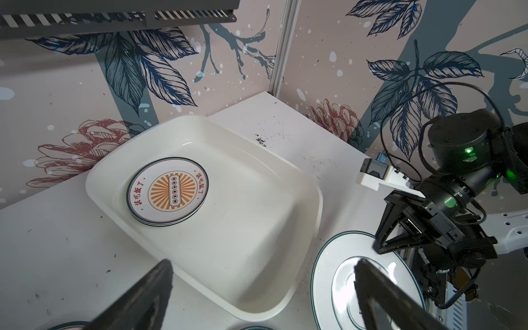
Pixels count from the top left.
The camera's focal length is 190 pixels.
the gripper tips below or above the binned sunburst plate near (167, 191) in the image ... below
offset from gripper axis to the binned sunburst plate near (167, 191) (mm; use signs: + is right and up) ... [-232, -182]
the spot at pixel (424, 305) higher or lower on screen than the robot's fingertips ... lower
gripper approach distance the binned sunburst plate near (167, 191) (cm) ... 32.3
